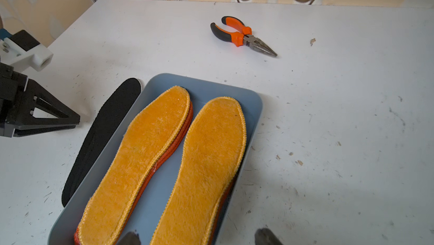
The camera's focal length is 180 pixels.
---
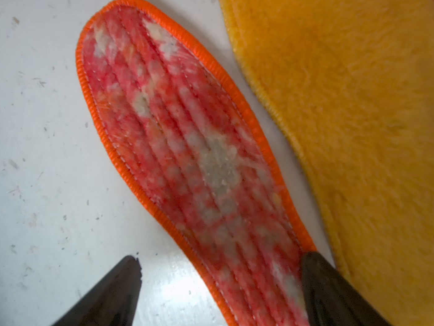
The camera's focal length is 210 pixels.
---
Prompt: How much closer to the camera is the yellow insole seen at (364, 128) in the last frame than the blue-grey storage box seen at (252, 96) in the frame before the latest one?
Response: 16.2 centimetres

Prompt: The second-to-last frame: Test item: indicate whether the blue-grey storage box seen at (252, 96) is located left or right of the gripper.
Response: Right

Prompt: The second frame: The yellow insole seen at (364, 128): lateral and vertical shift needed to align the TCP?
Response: Right 6.0 centimetres, then up 5.7 centimetres

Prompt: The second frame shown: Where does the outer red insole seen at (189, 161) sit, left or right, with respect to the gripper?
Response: Left

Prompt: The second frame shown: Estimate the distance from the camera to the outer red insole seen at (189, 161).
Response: About 10.0 centimetres

